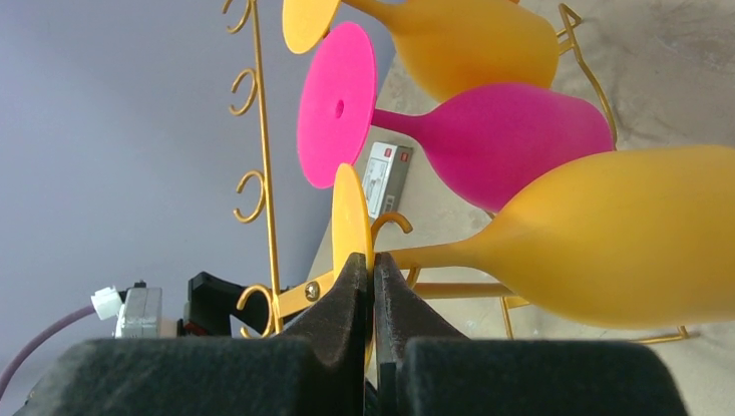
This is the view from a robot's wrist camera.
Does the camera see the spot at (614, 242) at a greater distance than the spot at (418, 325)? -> Yep
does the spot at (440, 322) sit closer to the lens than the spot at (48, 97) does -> Yep
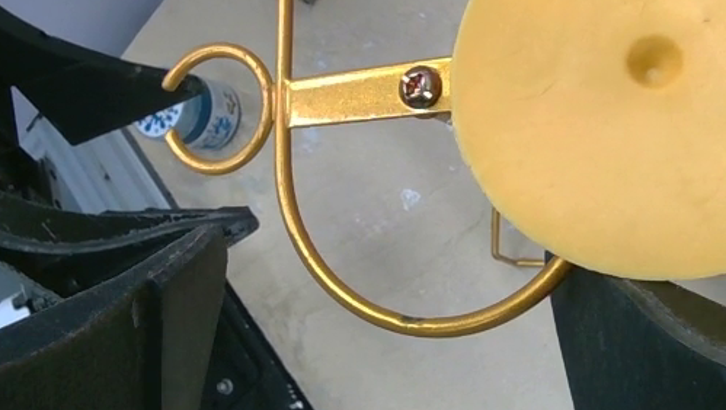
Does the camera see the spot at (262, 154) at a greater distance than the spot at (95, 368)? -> Yep
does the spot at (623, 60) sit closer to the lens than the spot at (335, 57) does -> Yep
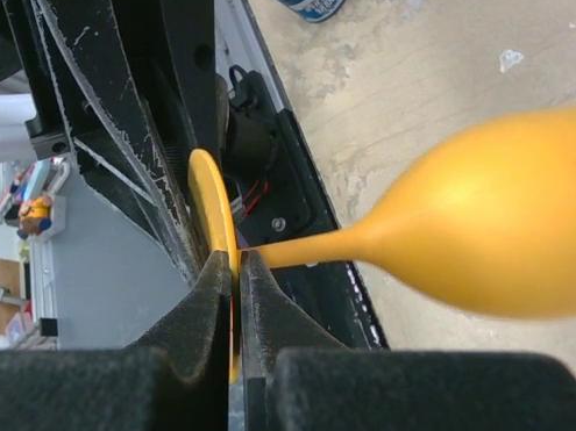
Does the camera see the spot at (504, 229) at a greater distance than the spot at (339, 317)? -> Nope
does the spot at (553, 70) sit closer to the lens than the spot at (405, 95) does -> Yep
